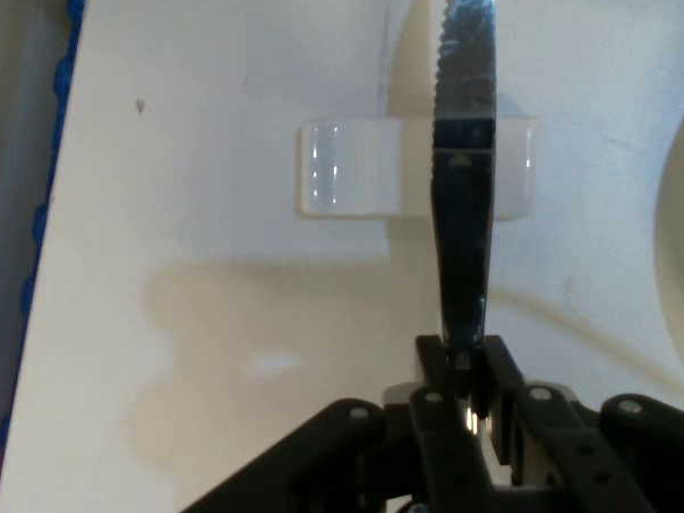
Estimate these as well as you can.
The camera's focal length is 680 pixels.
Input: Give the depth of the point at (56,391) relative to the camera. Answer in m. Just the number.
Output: 0.246
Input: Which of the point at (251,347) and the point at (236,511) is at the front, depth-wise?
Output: point at (236,511)
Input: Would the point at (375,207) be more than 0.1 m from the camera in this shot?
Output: Yep.
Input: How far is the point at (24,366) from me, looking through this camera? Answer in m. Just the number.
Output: 0.247
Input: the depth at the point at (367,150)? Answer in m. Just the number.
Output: 0.223
